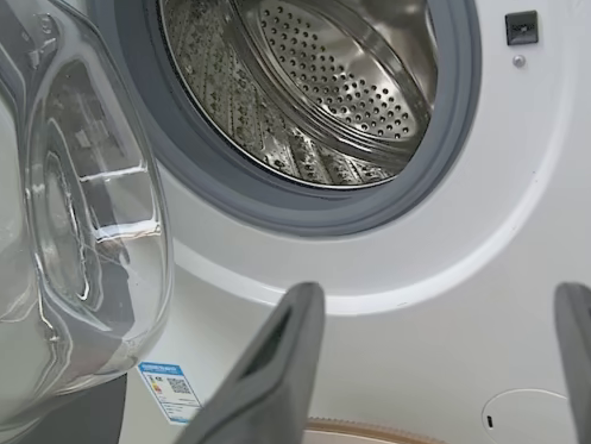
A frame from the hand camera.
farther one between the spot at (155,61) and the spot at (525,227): The spot at (155,61)
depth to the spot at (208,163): 62 cm
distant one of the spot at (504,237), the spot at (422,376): The spot at (422,376)
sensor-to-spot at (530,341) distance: 51 cm
